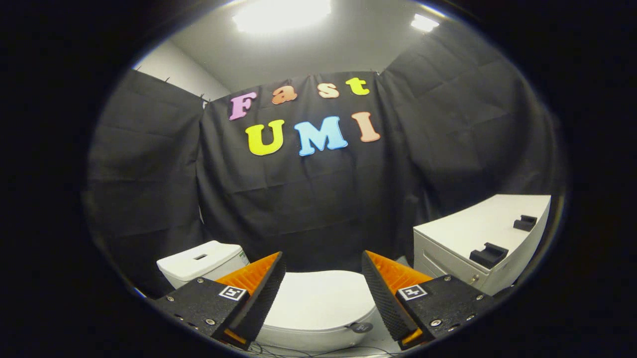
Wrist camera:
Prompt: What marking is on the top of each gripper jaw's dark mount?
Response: Each one has a small square black-and-white marker on it.

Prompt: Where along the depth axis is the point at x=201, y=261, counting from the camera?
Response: I'd estimate 0.396 m.

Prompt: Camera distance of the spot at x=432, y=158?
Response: I'd estimate 0.937 m.

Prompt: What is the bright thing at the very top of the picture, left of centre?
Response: Light

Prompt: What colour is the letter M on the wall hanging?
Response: Light blue

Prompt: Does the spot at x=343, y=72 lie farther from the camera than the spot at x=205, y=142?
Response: Yes.

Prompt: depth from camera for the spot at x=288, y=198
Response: Its depth is about 1.113 m.

